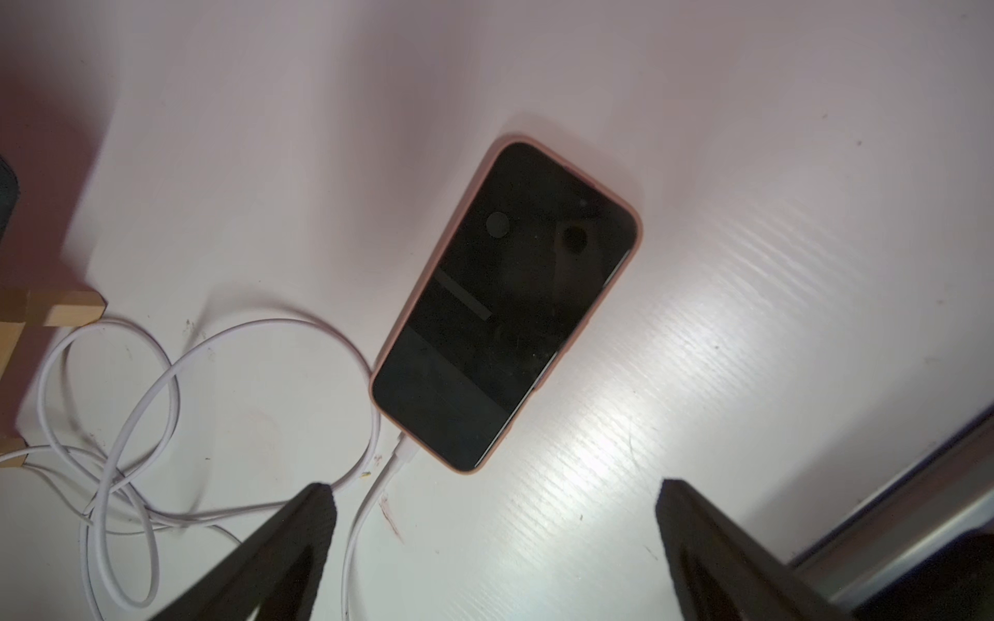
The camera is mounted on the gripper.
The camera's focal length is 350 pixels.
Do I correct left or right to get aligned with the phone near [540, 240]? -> right
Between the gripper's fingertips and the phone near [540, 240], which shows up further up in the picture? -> the phone near [540, 240]
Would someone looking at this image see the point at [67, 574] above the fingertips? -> no
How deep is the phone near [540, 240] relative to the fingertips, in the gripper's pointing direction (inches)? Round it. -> 4 inches
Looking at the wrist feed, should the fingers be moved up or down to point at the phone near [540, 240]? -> up
